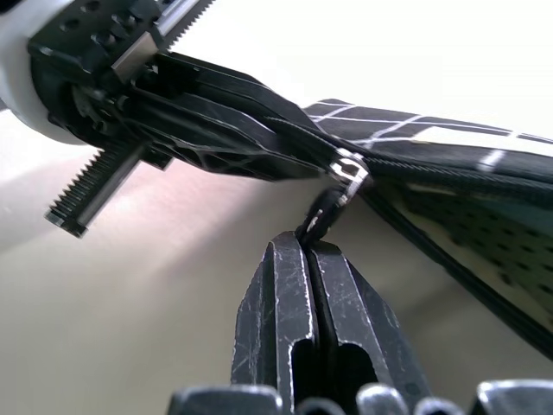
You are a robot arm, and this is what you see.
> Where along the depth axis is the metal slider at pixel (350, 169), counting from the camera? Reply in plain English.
Around 0.083 m.
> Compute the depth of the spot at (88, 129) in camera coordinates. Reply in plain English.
About 0.123 m.
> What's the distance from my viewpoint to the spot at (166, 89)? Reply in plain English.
The depth is 0.117 m.
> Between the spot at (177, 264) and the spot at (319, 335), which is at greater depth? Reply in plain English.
That's the spot at (177, 264).
